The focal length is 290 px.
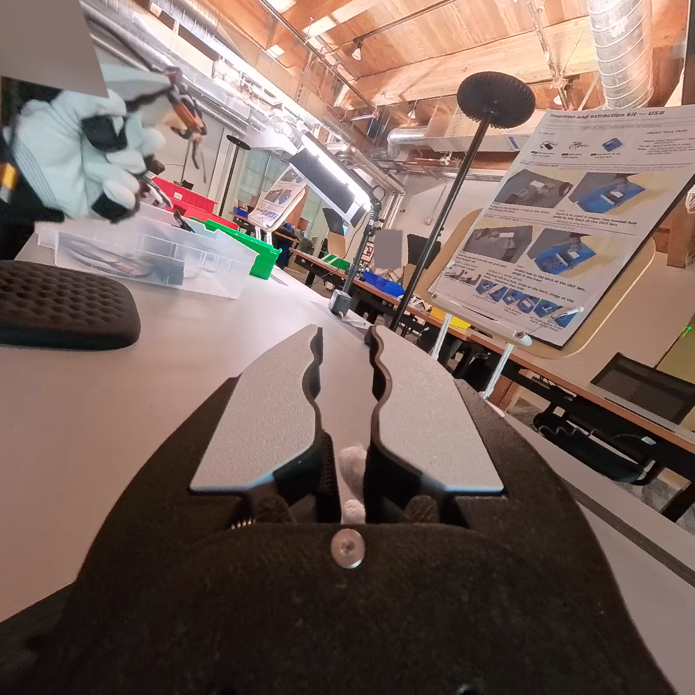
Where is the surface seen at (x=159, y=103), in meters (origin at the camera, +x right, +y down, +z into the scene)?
(-0.185, -0.240, 0.287)

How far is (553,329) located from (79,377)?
59.5 centimetres

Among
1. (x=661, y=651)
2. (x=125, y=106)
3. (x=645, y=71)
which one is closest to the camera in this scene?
(x=661, y=651)

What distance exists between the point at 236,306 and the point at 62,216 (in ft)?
0.923

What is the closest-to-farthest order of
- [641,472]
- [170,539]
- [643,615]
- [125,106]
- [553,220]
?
[170,539]
[643,615]
[125,106]
[553,220]
[641,472]

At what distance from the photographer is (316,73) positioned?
14.998 ft

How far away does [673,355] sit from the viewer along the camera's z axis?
4.966 meters

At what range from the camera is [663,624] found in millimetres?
241

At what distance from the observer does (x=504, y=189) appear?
23.99 inches

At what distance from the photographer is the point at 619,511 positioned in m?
0.405

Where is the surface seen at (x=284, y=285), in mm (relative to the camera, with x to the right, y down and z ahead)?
(-217, -213, 1006)

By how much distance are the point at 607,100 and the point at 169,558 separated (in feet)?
11.463

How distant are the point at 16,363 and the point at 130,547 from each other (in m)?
0.271

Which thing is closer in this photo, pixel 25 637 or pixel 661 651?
pixel 25 637

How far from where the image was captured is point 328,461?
0.252 m

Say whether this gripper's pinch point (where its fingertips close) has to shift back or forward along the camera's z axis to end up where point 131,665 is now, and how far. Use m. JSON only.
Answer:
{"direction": "back", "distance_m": 0.107}

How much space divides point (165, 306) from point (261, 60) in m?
5.074

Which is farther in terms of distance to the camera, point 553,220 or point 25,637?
point 553,220

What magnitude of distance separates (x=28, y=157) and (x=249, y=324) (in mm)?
295

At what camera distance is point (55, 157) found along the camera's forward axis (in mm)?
270

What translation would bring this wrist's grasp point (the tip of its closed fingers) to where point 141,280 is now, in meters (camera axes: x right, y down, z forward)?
(-0.333, -0.100, 0.326)

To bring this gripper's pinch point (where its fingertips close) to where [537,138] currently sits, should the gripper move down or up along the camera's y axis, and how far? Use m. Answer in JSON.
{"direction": "up", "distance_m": 0.419}

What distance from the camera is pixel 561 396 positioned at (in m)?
1.583

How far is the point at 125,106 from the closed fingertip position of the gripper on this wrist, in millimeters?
329

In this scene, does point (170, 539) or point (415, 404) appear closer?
point (170, 539)

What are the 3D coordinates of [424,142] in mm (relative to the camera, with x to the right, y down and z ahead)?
(1040, -2789, 3960)

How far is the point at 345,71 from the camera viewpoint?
4.540 m
